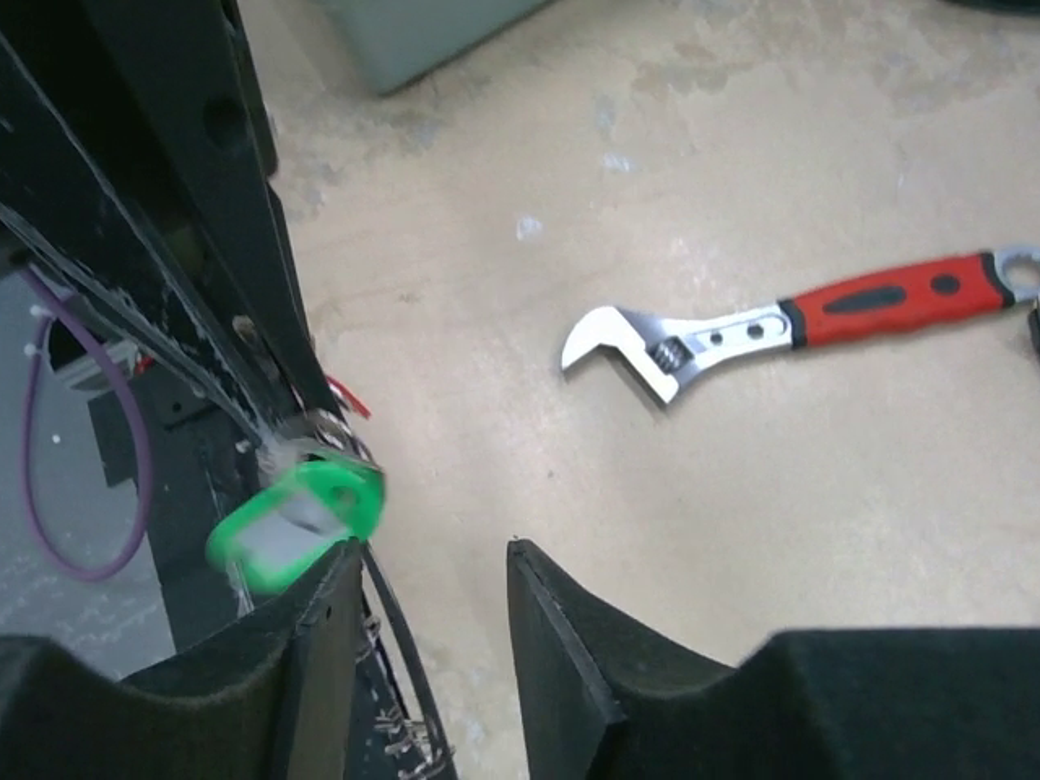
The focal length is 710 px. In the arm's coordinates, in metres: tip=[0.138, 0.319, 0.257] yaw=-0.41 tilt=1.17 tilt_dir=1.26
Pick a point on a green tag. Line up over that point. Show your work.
Green tag: pixel (317, 511)
Going straight down, the gripper lands at: (542, 601)
Error right in the image ≈ -0.023 m
Error up in the image ≈ 0.002 m
Image right, in the arm's axes = (cos(yaw), sin(yaw)) = (cos(-0.41), sin(-0.41)) = (0.917, -0.399)
Image up, in the arm's axes = (-sin(yaw), cos(yaw)) = (0.399, 0.917)
Move = error right · image right + error up · image up = -0.023 · (0.917, -0.399) + 0.002 · (0.399, 0.917) = (-0.020, 0.011) m
New position = tip + move = (0.138, 0.319) + (-0.020, 0.011) = (0.118, 0.330) m
Distance to move = √((-0.020)² + 0.011²) = 0.023 m
Already lined up (within 0.02 m)? 0.023 ≥ 0.02, so no
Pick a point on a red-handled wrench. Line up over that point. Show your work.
Red-handled wrench: pixel (902, 299)
Going straight down, the gripper lands at: (542, 601)
Error right in the image ≈ 0.196 m
Error up in the image ≈ 0.145 m
Image right, in the arm's axes = (cos(yaw), sin(yaw)) = (cos(-0.41), sin(-0.41)) = (0.917, -0.399)
Image up, in the arm's axes = (-sin(yaw), cos(yaw)) = (0.399, 0.917)
Move = error right · image right + error up · image up = 0.196 · (0.917, -0.399) + 0.145 · (0.399, 0.917) = (0.238, 0.055) m
New position = tip + move = (0.138, 0.319) + (0.238, 0.055) = (0.376, 0.374) m
Distance to move = √(0.238² + 0.055²) = 0.244 m
Already lined up (within 0.02 m)? 0.244 ≥ 0.02, so no
